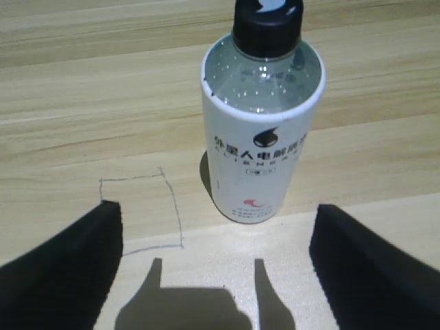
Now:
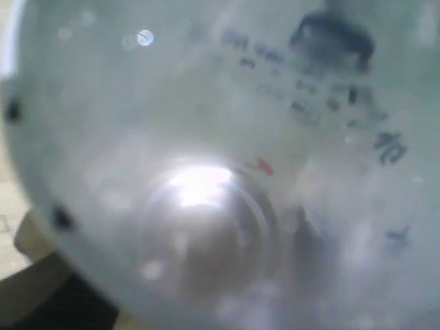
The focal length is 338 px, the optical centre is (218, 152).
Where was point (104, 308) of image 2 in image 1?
on the gripper
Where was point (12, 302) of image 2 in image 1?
on the gripper
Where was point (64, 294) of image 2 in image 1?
on the gripper
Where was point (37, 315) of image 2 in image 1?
on the gripper
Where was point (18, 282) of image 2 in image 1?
on the gripper
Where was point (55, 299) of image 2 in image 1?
on the gripper
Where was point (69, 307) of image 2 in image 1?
on the gripper
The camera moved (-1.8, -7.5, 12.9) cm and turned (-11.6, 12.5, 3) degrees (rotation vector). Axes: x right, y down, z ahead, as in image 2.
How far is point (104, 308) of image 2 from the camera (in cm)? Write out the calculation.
Match in image 1: it moves with the camera, so can't triangulate
Depth by eye ≈ 8.8 cm
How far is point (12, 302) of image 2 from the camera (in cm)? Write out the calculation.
Match in image 1: it moves with the camera, so can't triangulate
Depth by eye ≈ 6.1 cm
